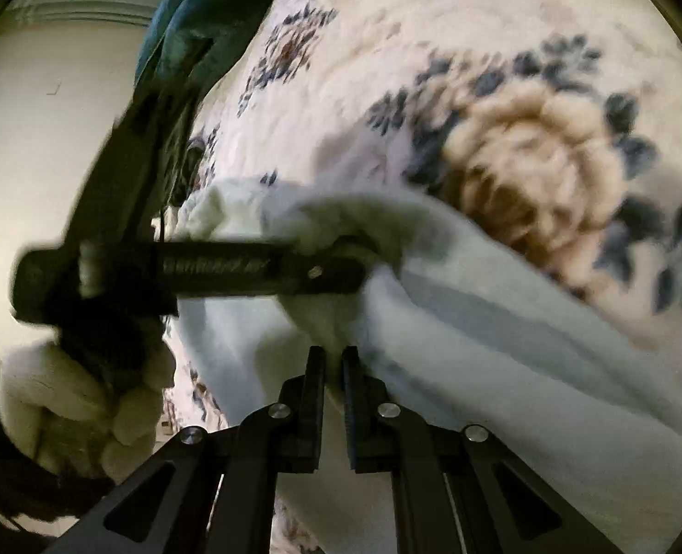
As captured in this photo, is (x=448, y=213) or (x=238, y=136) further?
(x=238, y=136)

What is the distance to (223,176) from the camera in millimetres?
356

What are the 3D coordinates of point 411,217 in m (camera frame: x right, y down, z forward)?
(0.033, -0.028, 0.130)

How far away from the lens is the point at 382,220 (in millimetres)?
141

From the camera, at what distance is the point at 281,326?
0.507 feet

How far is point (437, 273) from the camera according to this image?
120 mm

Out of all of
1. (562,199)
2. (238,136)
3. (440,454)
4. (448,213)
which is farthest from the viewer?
(238,136)

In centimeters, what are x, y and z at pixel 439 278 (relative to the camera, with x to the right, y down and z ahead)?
(4.2, 0.0, 11.9)

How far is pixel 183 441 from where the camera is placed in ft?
0.199

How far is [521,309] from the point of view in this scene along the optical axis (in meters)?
0.092

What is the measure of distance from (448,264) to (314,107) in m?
0.177

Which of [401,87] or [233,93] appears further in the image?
[233,93]

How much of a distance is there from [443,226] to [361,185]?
2.30 inches

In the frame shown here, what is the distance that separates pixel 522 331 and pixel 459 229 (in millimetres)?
49

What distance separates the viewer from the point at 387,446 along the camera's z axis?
0.228 ft

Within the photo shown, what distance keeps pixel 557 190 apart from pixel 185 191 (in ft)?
2.070

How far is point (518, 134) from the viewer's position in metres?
0.096

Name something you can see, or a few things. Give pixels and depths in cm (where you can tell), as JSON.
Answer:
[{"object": "pants", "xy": [518, 338], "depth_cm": 9.0}, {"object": "pale wall", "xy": [35, 131]}, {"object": "dark teal garment", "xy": [196, 16]}, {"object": "cream blanket", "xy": [426, 39]}]
